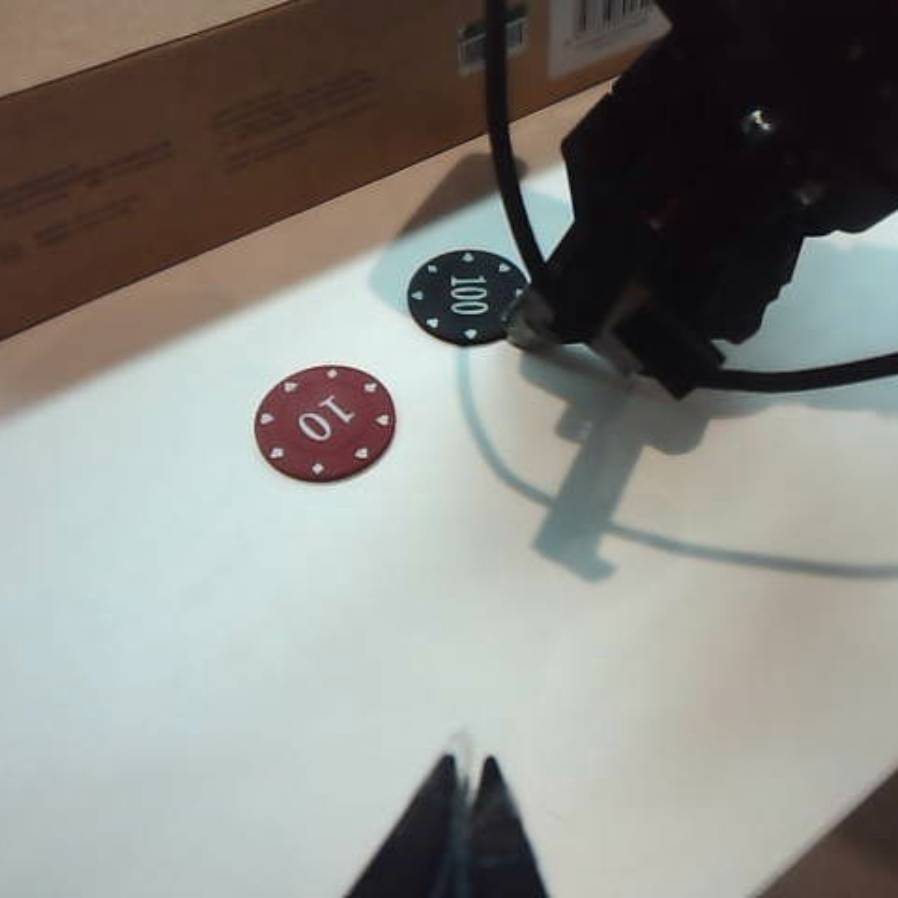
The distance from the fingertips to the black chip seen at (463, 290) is 195 millimetres.
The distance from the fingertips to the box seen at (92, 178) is 214 millimetres.
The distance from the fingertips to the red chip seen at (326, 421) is 159 millimetres.
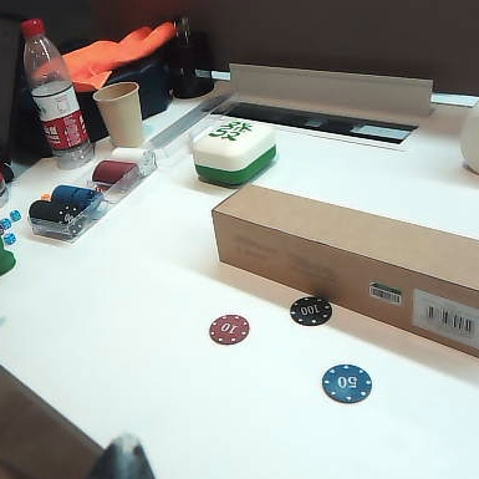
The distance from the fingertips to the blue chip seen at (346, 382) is 403 millimetres.
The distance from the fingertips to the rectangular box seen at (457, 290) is 411 millimetres.
